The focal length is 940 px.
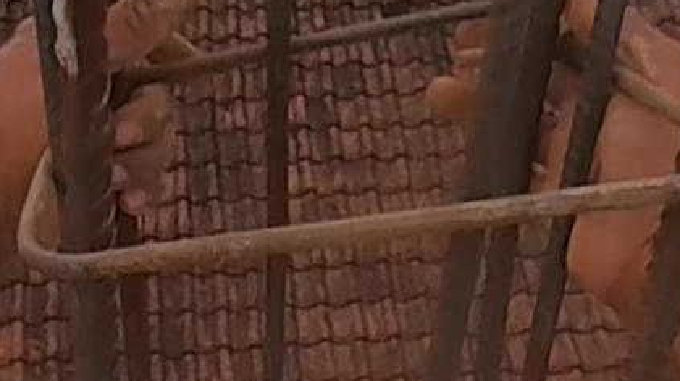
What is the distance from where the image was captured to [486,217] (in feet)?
0.858

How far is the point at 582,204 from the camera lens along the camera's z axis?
0.864ft

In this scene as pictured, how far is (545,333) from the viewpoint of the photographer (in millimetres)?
420

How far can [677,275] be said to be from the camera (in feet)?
0.976

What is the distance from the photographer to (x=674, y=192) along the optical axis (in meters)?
0.265

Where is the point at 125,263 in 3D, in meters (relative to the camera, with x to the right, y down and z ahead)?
(-0.061, 0.021, 0.259)

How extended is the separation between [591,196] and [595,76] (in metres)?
0.120

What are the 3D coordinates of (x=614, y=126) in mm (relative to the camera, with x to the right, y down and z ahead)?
(103, -23, 375)

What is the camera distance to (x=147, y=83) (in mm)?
421

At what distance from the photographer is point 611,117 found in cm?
37.5

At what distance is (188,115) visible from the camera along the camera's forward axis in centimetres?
49.6

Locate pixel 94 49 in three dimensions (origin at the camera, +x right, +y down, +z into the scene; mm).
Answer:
(-64, -36, 241)

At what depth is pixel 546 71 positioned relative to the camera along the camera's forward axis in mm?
419
